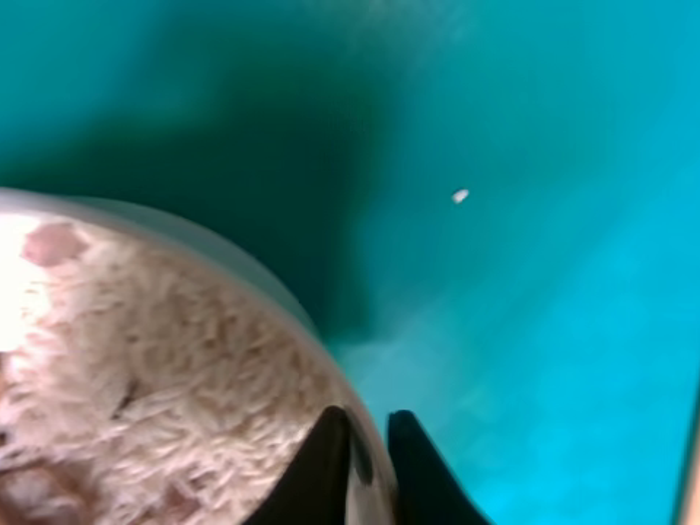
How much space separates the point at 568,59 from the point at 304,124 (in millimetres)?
56

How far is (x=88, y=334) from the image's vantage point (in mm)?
103

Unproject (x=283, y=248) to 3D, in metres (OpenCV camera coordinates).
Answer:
(-0.014, -0.003, 0.105)

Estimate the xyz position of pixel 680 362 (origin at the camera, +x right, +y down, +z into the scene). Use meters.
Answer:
(0.091, 0.027, 0.125)

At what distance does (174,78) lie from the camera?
0.301 feet

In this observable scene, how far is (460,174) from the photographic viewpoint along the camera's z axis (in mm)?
103

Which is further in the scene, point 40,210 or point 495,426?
point 495,426

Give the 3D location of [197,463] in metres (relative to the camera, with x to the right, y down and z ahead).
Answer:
(-0.035, 0.047, 0.111)

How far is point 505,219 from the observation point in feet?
0.351

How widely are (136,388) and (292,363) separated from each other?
3.5 centimetres

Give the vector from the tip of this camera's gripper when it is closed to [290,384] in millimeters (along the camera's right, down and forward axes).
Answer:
(-16, -6, 13)

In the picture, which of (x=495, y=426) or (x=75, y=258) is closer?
(x=75, y=258)

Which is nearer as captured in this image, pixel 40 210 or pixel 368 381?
pixel 40 210

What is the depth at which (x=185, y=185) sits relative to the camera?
0.325 feet

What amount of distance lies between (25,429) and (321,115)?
0.311ft

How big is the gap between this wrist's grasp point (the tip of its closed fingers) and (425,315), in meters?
0.032

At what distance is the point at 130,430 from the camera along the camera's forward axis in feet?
0.357

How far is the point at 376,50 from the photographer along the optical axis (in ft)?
0.304

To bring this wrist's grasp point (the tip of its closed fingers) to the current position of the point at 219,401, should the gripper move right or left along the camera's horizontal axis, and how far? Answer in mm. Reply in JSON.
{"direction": "left", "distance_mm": 33}

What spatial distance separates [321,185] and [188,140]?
0.028 metres

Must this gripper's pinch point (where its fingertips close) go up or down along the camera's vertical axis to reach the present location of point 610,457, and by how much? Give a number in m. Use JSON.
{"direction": "down", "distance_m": 0.023}

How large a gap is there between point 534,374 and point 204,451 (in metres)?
0.084

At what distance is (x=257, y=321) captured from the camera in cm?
10.4

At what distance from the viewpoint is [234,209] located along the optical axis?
3.99 inches

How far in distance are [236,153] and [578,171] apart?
0.246 feet
